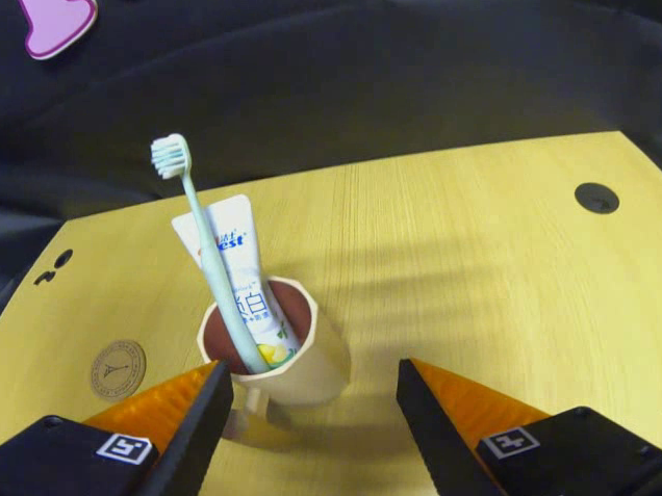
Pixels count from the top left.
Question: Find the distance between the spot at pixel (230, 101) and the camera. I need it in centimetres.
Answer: 32.8

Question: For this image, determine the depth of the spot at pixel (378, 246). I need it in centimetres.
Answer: 32.8

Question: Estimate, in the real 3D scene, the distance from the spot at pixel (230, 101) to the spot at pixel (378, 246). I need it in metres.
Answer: 0.241

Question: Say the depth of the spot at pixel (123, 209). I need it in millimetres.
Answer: 548

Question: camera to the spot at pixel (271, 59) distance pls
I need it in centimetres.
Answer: 28.1

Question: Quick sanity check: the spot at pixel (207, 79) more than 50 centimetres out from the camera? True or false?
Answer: false

